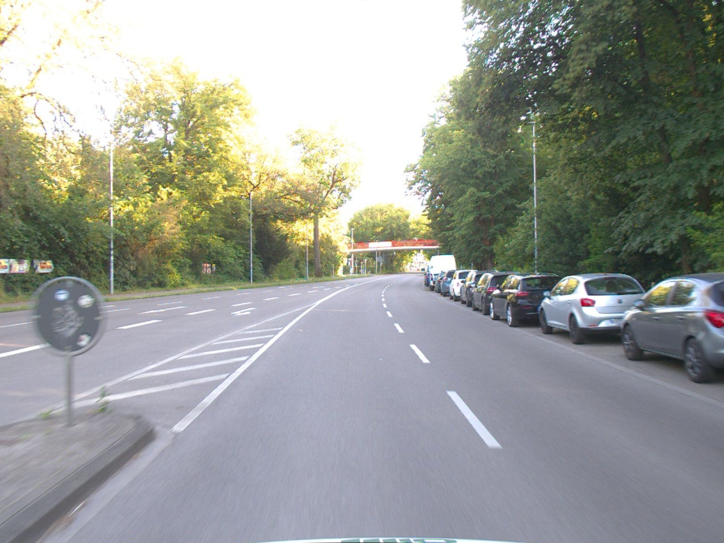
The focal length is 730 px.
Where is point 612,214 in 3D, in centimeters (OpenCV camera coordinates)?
(893, -195, 2605)

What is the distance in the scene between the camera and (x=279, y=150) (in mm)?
72645

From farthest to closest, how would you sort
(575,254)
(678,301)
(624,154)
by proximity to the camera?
1. (575,254)
2. (624,154)
3. (678,301)

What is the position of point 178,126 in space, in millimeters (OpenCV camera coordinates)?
(-14716, -11099, 58618)

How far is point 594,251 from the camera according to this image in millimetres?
28942

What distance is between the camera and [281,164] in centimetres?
7215

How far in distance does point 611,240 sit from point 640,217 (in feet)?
16.7

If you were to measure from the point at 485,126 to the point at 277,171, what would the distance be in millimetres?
47151

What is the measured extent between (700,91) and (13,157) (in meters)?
27.5

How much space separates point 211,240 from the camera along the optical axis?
5770cm

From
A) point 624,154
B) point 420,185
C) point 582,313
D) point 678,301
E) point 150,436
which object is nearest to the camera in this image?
point 150,436

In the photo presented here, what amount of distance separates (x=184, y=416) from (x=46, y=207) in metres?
30.6

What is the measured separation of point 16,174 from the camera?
2935cm

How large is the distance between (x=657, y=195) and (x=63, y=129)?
28757 mm

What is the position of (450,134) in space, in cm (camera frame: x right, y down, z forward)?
(686, -1018, 5673)

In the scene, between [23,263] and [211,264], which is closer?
[23,263]

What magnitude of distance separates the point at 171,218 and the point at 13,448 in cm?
4030

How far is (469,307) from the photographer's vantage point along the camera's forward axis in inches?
1218

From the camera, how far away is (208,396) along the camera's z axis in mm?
9205

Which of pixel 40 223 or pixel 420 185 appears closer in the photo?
pixel 40 223

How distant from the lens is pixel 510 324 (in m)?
21.6

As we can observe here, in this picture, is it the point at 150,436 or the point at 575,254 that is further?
the point at 575,254

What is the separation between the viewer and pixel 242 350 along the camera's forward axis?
14.4 m
